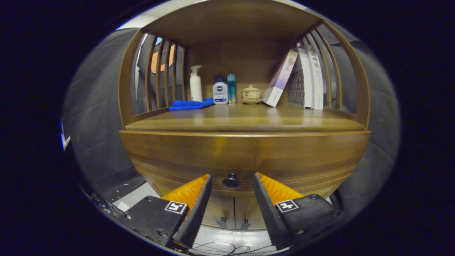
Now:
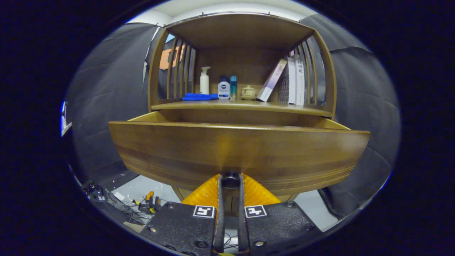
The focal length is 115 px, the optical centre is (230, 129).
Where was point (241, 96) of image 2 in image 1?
[243, 100]
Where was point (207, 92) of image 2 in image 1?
[199, 97]
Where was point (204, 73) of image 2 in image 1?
[194, 74]
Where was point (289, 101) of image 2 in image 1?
[305, 104]
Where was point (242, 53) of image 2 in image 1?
[240, 47]
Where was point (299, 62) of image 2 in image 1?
[313, 54]
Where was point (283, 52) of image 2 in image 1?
[289, 43]
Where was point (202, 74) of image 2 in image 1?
[192, 75]
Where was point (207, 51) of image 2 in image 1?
[197, 47]
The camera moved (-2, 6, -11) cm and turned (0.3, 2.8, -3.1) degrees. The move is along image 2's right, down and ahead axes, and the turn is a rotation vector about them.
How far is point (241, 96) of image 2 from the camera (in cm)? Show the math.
Same point in image 1: (243, 100)
Lens distortion: too large to triangulate
Depth ~ 52.0 cm
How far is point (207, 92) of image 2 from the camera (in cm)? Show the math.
Same point in image 1: (199, 97)
Lens distortion: too large to triangulate
Depth ~ 52.3 cm
